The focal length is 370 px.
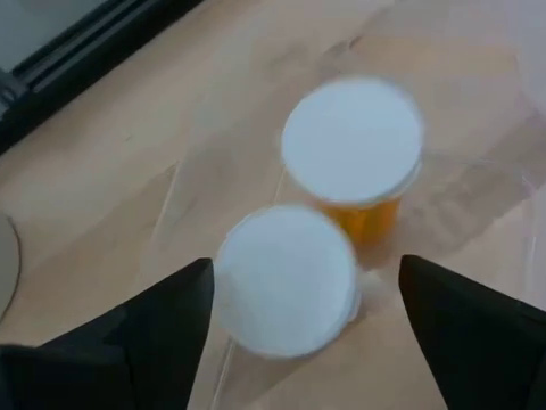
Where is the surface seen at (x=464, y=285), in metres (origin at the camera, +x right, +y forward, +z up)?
(0.043, 0.082, -0.018)

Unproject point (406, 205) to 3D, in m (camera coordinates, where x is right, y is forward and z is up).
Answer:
(0.065, 0.178, 0.000)

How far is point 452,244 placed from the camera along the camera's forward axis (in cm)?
16.8

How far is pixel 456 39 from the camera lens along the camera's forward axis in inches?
7.92

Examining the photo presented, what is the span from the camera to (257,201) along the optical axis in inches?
7.72

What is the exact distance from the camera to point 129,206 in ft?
0.698

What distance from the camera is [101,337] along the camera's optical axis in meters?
0.061

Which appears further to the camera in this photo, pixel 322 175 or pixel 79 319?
pixel 79 319

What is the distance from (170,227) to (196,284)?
0.121m

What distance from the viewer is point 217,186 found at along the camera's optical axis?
0.204m

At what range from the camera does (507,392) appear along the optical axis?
63 mm

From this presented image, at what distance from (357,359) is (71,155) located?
208 millimetres

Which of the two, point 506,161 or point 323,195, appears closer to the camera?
point 323,195

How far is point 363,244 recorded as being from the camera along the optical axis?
17.5 centimetres

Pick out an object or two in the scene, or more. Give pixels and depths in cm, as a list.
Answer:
- orange bottle (284,279): 10.7 cm

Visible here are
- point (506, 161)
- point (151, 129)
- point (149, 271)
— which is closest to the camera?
point (506, 161)

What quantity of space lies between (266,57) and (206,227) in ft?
0.361
